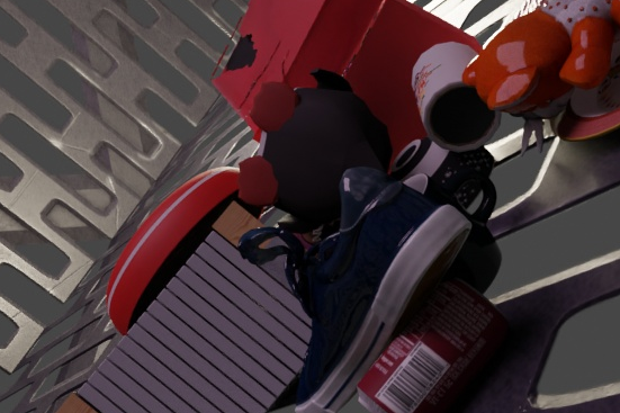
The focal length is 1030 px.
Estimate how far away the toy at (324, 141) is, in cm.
103.2
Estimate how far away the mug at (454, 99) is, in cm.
99.4
